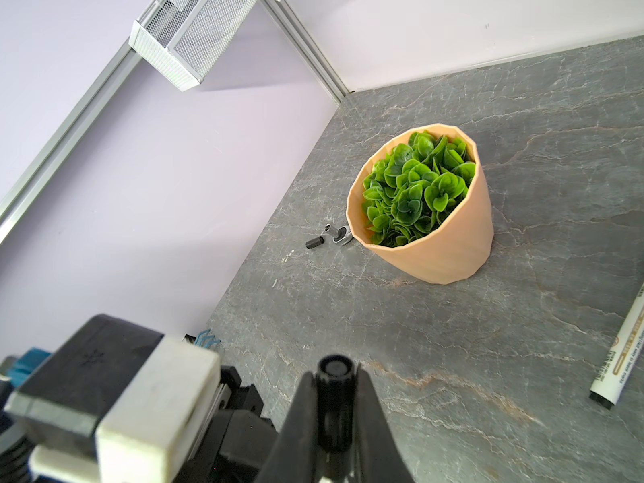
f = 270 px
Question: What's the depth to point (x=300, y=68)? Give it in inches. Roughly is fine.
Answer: 27 in

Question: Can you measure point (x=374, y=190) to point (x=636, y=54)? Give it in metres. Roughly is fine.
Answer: 0.32 m

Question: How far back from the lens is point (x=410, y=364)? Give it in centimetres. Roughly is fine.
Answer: 30 cm

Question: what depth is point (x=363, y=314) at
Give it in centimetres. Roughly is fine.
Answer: 38 cm

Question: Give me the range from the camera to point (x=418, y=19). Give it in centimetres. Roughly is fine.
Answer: 45 cm

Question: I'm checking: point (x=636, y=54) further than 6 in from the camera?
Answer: yes

